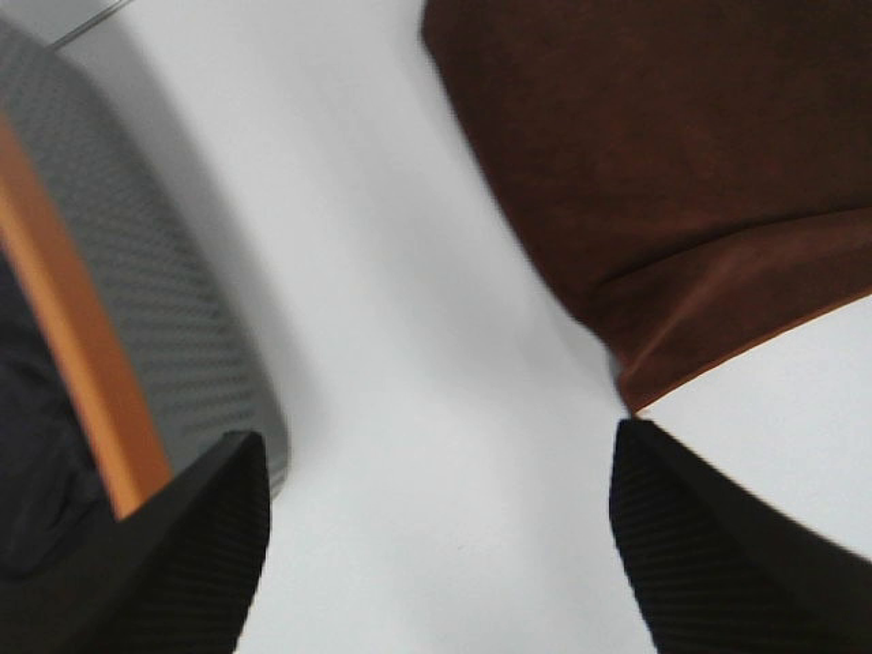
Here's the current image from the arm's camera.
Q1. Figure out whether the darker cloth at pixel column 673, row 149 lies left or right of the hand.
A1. right

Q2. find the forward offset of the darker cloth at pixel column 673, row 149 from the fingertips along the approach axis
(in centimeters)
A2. 30.5 centimetres

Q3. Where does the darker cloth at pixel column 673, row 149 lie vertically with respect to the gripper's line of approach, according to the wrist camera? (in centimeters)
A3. up 1.2 centimetres

